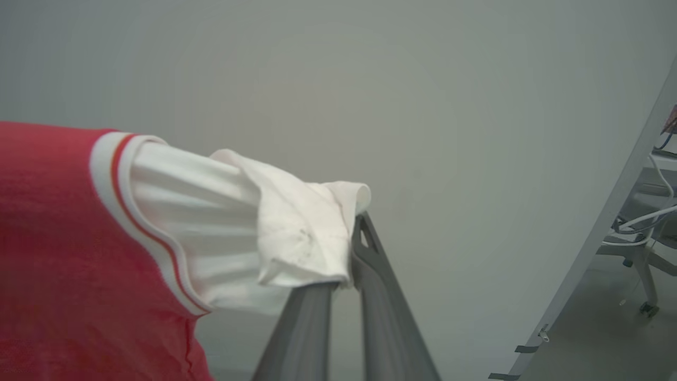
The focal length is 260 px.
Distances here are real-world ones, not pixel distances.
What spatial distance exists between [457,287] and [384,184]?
244 millimetres

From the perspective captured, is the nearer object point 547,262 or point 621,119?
point 621,119

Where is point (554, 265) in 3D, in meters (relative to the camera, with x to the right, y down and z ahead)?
(0.382, 0.135, 0.445)

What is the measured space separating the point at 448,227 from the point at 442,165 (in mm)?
106

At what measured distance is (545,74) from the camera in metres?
0.332

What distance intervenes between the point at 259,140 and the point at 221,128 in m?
0.056

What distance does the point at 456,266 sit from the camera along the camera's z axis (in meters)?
0.444

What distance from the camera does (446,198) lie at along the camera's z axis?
399 mm

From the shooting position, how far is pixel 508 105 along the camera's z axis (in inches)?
13.69

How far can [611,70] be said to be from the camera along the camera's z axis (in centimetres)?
32.5

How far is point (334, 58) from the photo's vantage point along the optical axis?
0.328 m

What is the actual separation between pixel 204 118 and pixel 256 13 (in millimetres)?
153

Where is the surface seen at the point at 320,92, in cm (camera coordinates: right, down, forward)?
(-2.2, -12.8, 34.4)

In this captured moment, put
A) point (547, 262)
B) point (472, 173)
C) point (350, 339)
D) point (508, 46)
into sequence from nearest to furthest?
point (508, 46) → point (472, 173) → point (547, 262) → point (350, 339)

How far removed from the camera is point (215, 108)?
35.4 centimetres

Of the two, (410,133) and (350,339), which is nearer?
(410,133)

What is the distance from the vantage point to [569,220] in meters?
0.409

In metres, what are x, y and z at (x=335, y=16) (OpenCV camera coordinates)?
(-0.003, -0.211, 0.312)

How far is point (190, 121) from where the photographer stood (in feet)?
1.188

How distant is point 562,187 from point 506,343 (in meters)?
0.347

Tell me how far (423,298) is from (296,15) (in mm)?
490

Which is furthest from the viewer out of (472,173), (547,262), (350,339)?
(350,339)

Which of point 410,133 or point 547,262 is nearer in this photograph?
point 410,133
